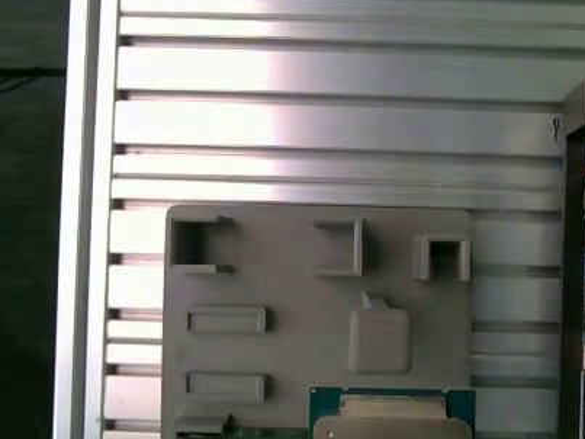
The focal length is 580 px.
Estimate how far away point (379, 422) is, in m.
0.152
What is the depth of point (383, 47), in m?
0.419
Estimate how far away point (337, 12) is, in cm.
42.0
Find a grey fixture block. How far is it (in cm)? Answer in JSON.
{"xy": [291, 300], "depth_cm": 40.9}
